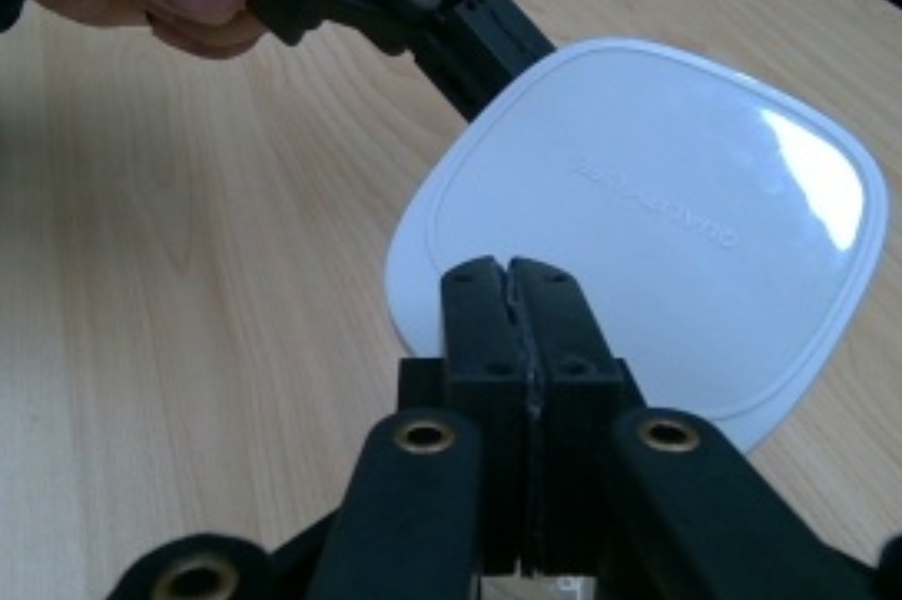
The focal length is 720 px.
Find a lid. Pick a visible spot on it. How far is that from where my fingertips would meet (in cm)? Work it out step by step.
Where the fingertips would meet: at (500, 310), depth ≈ 11.2 cm
Lid: at (641, 170), depth ≈ 12.7 cm
Forward = object depth − fingertip depth = 12.7 − 11.2 = 1.5 cm
Right of the fingertips ≈ 2.6 cm
Down from the fingertips ≈ -2.4 cm
Distance = √(forward² + right² + down²) = √(1.5² + 2.6² + (-2.4)²) = 3.8 cm
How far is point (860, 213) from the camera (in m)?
0.110
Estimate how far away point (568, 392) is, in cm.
7.6
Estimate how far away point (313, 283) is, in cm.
27.2
